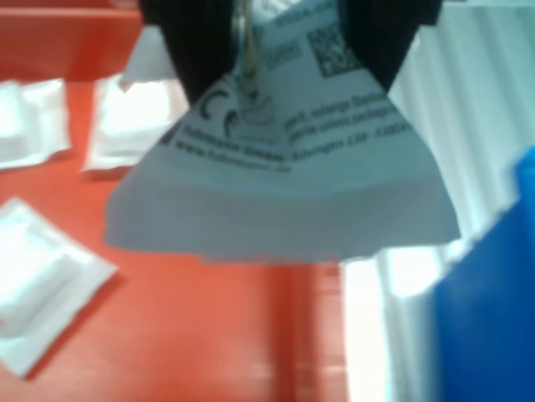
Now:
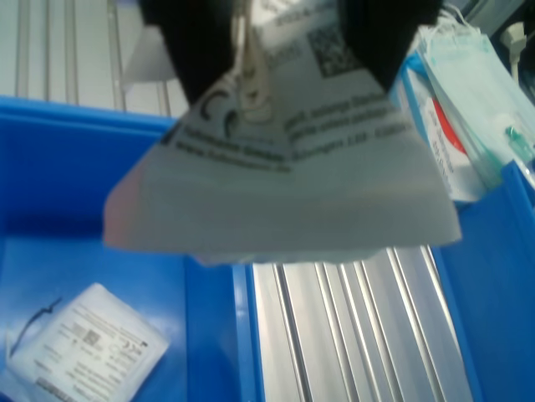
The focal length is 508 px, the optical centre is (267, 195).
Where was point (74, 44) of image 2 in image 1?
[451, 70]
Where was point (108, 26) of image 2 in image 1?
[479, 44]
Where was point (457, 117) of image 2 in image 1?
out of view
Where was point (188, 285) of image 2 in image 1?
out of view
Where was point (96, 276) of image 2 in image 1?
out of view
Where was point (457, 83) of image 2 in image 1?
out of view
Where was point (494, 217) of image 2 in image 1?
out of view
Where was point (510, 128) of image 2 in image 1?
out of view
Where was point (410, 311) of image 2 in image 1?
out of view
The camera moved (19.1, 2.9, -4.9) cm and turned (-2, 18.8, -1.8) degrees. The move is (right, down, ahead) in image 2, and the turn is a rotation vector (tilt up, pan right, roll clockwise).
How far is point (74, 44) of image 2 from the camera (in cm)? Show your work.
Match in image 1: (451, 70)
Lens distortion: small
Without the rotation = (451, 70) rotated by (2, -18.8, 1.8) degrees = (281, 62)
Disparity in x = 281 - 74 = 207 px
Pixels from centre = 281 - 267 = 14 px
Depth = (focal length * move right - pixels from centre * move ahead) / disparity = (508 * 19.1 - 14 * (-4.9)) / 207 = (9702.8 - (-68.6)) / 207 = 9771.4 / 207 = 47.2 cm
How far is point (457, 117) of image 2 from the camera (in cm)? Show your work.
Match in image 1: out of view, so can't triangulate
Depth ≈ 52.9 cm
